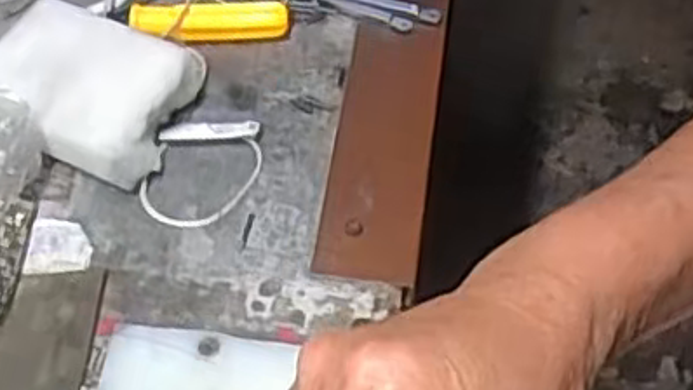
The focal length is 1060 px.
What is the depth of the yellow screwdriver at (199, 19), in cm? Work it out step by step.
Edges: (129, 24), (290, 20)
True size across the line of sight ≈ 7.1 cm
Size in the image = sqrt((290 - 129)^2 + (24 - 20)^2) = 161 px
Distance from the camera = focal length * true size / size in the image = 1060 * 7.1 / 161 = 46.7 cm
